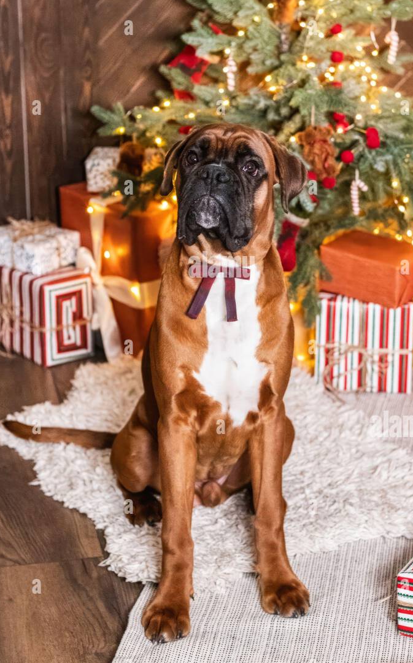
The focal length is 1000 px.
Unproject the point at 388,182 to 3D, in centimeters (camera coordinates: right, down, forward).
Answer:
(66, -54, 361)

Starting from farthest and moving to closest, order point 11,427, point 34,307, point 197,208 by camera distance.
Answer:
1. point 34,307
2. point 11,427
3. point 197,208

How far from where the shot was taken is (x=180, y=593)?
2394mm

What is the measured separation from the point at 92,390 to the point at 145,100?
4.82 ft

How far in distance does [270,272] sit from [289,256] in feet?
3.57

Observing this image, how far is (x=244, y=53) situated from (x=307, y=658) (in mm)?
2357

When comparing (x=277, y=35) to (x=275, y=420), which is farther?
(x=277, y=35)

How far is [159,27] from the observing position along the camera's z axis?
4.35 m

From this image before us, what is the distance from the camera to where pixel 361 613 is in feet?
8.08

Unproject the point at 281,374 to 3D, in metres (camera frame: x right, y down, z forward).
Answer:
(0.19, 0.11, 2.47)

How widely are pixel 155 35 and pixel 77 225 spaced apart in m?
0.92

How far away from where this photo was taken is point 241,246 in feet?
7.65

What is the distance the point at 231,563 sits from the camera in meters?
2.64

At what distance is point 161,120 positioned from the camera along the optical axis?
383 cm

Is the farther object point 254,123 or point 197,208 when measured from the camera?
point 254,123

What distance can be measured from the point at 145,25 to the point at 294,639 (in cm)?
291

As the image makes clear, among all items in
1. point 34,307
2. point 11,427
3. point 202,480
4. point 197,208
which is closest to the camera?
point 197,208

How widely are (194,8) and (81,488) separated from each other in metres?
2.32

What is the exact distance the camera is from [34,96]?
14.2 feet

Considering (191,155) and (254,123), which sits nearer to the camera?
(191,155)

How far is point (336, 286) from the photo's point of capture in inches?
145

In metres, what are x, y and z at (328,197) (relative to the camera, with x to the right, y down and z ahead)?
(0.45, -0.50, 3.69)

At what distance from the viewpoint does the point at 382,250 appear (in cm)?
365
